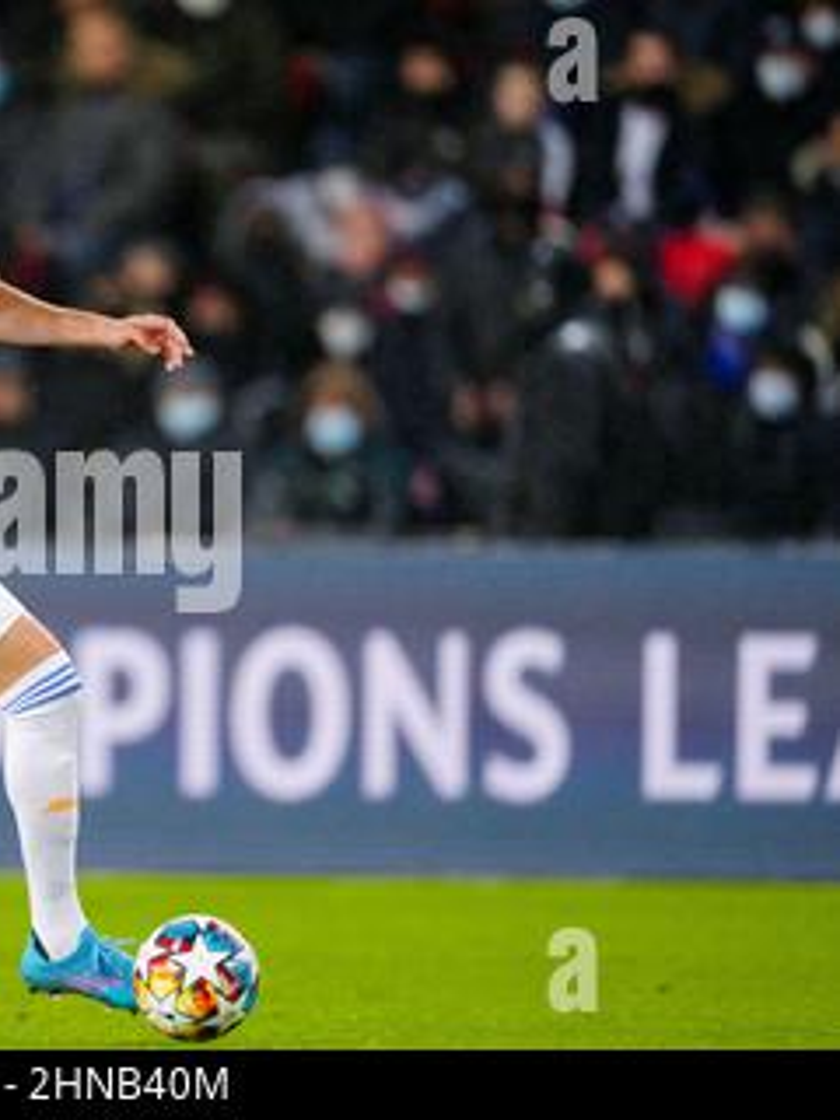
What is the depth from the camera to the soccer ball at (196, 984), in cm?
814.1
